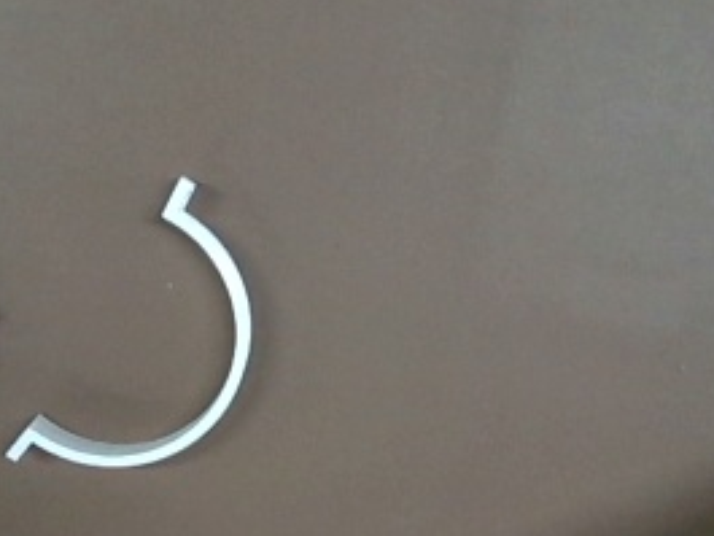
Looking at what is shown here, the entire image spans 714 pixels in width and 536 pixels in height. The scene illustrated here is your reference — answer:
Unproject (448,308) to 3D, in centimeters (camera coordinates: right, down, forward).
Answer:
(5.3, 2.5, 62.1)

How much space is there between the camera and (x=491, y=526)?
0.633 metres

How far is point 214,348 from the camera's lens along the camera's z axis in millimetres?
616

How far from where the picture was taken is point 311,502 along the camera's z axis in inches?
24.66

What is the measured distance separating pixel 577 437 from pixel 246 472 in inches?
7.91

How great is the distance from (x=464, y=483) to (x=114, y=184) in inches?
10.79

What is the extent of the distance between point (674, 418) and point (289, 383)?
232 millimetres

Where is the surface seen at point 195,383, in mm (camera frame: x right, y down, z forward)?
(-97, 70, 617)

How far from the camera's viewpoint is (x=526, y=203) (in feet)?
2.030

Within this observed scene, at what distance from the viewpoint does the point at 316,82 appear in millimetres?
607

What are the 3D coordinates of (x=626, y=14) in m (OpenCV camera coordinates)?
(0.149, -0.140, 0.613)

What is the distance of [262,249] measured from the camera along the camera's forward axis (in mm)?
613

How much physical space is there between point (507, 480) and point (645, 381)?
0.330 ft

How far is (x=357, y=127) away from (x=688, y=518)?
1.017ft

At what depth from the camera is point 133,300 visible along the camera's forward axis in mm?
611

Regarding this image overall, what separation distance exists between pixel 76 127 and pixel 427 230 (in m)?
0.210

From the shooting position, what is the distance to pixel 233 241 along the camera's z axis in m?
0.612

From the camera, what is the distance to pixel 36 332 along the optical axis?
2.000 feet
